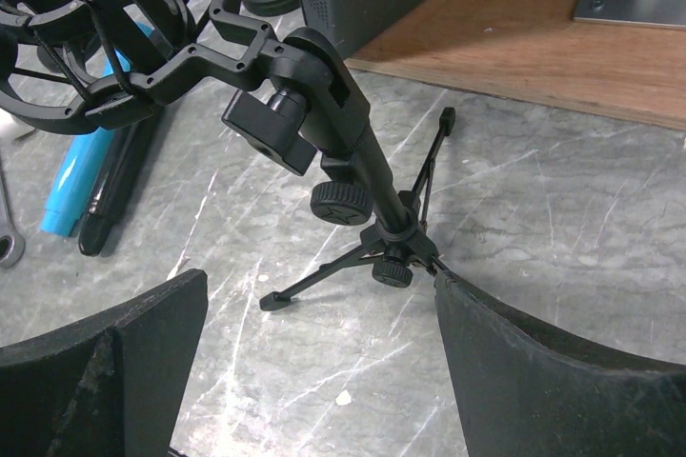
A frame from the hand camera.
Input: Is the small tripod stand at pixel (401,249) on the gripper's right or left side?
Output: right
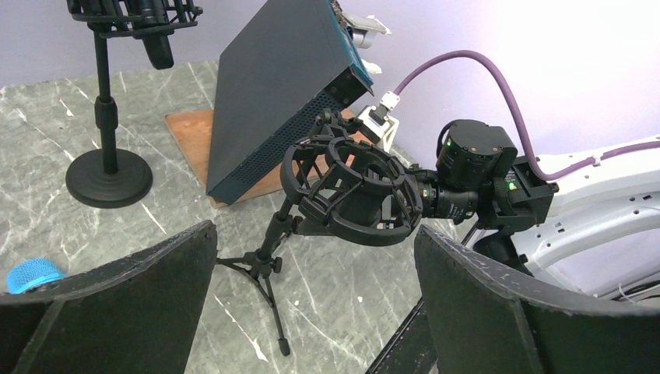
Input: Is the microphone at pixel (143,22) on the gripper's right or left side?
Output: left
